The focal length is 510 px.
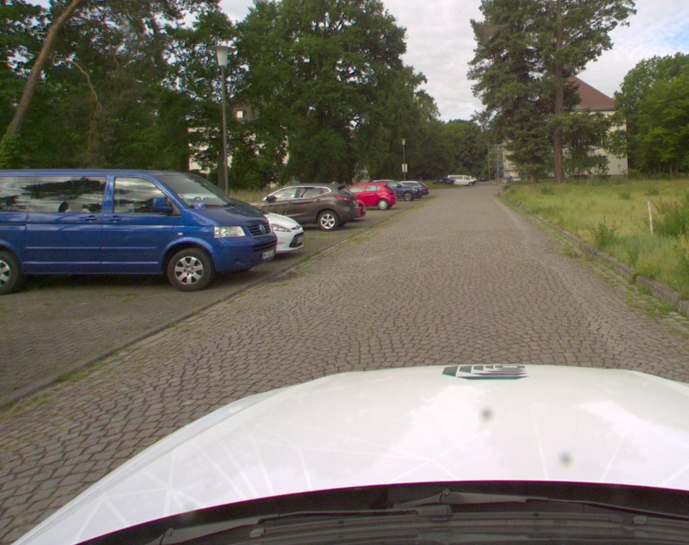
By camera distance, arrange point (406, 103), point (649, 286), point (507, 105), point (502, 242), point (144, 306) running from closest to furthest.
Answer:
1. point (649, 286)
2. point (144, 306)
3. point (502, 242)
4. point (507, 105)
5. point (406, 103)

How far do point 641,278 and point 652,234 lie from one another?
272 centimetres

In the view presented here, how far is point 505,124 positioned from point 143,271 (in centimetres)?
4368

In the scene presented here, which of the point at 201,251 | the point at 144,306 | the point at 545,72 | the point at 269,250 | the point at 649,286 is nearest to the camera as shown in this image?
the point at 649,286

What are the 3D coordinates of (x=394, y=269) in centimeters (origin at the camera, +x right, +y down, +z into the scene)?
(90, -3, 896)

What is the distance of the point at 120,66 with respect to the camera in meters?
35.7

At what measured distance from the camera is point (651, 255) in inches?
293

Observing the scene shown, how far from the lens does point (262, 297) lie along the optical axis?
8.02m

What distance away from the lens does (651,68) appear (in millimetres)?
58159

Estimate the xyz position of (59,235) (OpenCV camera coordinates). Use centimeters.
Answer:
(-425, -68, 933)

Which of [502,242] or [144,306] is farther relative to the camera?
[502,242]

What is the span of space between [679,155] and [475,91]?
2320 cm

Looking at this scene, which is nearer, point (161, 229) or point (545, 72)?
point (161, 229)

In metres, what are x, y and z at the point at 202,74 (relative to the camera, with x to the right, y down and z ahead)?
(-12.07, -17.10, 46.64)

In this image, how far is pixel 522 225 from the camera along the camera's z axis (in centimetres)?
1519

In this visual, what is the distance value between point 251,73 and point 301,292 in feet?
144

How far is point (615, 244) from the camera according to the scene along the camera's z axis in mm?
8898

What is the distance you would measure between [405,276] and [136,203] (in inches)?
198

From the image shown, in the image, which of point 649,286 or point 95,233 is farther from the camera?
point 95,233

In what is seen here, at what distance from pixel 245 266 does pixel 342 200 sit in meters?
8.83

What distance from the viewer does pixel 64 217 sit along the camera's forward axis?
9331 millimetres

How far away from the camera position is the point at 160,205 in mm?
8782

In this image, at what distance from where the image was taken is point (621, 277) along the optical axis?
7202 millimetres
